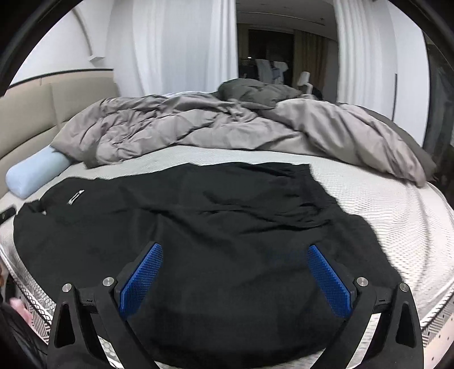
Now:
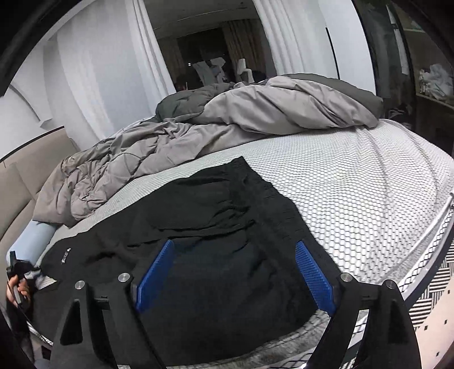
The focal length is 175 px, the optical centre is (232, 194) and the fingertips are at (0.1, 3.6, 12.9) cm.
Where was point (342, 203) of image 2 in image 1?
[393, 246]
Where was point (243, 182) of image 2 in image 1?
[310, 189]
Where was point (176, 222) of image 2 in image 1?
[232, 201]
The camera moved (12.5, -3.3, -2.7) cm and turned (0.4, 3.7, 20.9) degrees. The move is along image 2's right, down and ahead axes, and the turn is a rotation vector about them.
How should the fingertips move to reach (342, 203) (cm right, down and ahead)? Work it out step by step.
Match in image 1: (393, 246)
Lens distortion: too large to triangulate
Estimated depth ≈ 25.6 cm
Right of the camera ≈ 18.8 cm
Down from the camera ≈ 1.5 cm
Offset = (right, down, depth) - fingertips = (18.8, 1.5, 25.6) - (0.1, 3.6, 12.9) = (18.7, -2.1, 12.7) cm
Between the fingers? no
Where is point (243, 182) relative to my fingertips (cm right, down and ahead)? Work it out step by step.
Match in image 1: (310, 189)
Lens distortion: too large to triangulate
Estimated depth ≈ 37.0 cm
Right of the camera = (x - centre x) · depth / focal length = (243 - 232) · 37.0 / 175 = 2.3 cm
Down from the camera = (y - centre y) · depth / focal length = (182 - 194) · 37.0 / 175 = -2.5 cm
Offset = (right, down, depth) - fingertips = (2.3, -2.5, 37.0) - (0.1, 3.6, 12.9) = (2.2, -6.1, 24.1) cm
Between the fingers? no
